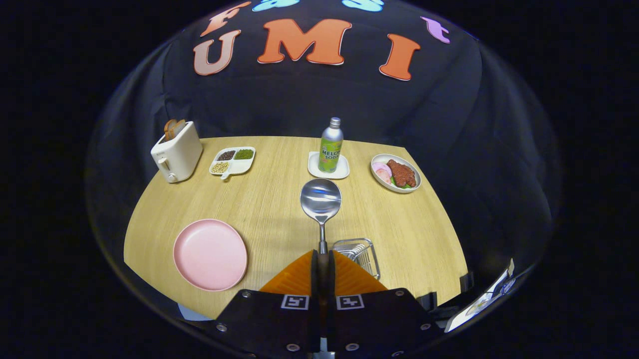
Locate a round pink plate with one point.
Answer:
[210,254]

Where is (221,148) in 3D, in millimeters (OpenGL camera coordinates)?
(-445, 191, -602)

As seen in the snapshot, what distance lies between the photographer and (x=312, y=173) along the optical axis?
52.3 cm

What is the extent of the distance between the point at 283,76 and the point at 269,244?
0.693 m

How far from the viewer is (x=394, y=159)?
0.612 m

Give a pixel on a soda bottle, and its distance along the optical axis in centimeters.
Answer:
[330, 146], 44.8 centimeters

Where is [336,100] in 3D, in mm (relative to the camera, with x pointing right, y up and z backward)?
(56, 421, -614)

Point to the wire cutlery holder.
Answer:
(360, 252)

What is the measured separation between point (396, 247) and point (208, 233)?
1.531 ft

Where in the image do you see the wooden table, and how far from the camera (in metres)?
(269, 199), 0.437 metres

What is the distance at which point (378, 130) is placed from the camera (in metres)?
0.735

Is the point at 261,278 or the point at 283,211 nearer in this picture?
the point at 261,278

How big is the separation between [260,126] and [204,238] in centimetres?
64.3

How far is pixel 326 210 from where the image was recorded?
164 mm

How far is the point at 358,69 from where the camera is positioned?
47.9cm

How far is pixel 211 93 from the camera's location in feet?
1.733

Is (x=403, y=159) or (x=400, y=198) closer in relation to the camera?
(x=400, y=198)

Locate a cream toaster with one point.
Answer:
[177, 151]

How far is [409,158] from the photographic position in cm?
67.3

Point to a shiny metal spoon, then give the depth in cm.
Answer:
(321, 202), 16.7 cm

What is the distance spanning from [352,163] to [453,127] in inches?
26.65

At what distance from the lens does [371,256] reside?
1.059 feet

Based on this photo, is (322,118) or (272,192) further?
(322,118)
